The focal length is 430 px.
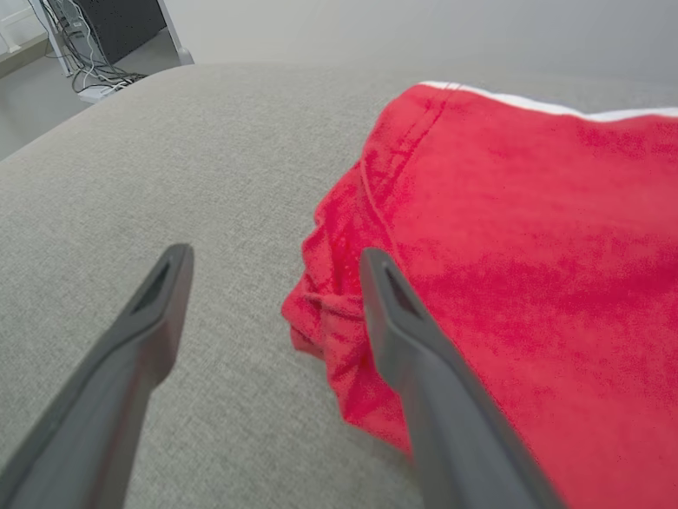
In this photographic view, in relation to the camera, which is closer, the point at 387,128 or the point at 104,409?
the point at 104,409

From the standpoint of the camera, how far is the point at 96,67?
182.4 centimetres

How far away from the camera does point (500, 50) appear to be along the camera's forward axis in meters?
0.593

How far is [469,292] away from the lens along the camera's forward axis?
0.428 feet

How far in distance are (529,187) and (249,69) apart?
0.404 meters

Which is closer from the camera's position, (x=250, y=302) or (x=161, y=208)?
(x=250, y=302)

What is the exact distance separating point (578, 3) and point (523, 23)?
0.064 meters

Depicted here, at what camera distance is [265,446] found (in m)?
0.149

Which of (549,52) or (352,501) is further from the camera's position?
(549,52)

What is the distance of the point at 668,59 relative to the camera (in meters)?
0.501

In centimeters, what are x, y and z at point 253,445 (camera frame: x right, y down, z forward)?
(-3.0, 6.7, 15.0)

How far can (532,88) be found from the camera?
317 mm

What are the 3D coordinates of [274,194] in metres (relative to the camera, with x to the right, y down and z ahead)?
(-0.038, -0.037, 0.250)

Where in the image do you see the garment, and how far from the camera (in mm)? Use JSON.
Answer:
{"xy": [596, 274], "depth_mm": 128}

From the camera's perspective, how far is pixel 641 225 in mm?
132

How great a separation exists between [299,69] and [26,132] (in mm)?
1890

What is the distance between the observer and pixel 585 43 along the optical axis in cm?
53.4

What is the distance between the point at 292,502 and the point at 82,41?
7.530 ft
